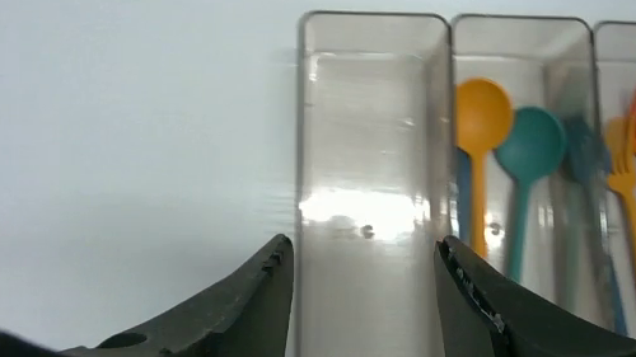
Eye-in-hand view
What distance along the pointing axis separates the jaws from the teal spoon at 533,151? That'd be 12.3 cm.
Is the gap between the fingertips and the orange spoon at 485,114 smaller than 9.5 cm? no
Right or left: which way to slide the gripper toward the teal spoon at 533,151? That's right.
